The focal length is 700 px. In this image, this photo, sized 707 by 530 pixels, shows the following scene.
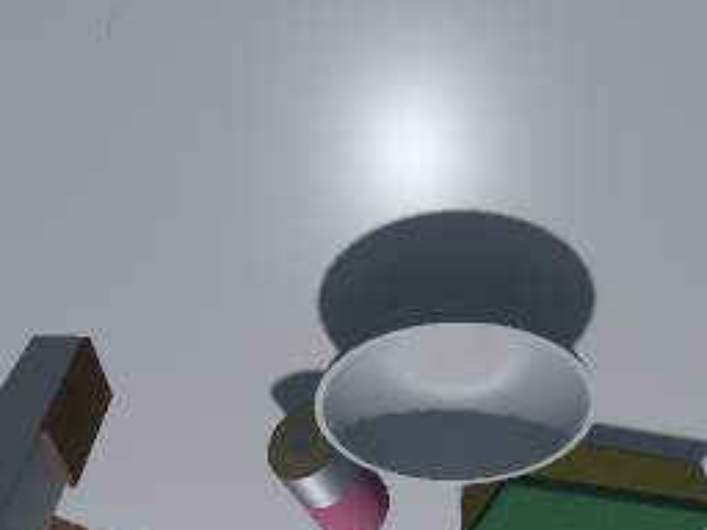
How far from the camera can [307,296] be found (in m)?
0.277

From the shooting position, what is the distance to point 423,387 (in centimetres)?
30.8

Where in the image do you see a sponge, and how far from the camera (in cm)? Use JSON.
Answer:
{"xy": [592, 512], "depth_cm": 33.2}

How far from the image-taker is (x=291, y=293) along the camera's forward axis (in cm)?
27.6

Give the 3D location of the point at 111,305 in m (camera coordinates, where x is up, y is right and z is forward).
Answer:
(-0.012, -0.090, 0.287)

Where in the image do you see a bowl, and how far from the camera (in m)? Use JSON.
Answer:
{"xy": [457, 393], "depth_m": 0.310}

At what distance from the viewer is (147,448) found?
14.30 inches

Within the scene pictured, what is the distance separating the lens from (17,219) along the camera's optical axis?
256 mm

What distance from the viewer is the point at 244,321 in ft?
0.951

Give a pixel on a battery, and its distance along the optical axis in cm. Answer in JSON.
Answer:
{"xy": [327, 478], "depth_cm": 31.0}

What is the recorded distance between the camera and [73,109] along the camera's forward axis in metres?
0.219

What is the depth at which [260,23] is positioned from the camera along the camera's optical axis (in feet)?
0.626

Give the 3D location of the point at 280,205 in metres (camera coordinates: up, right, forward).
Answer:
(0.021, -0.024, 0.243)
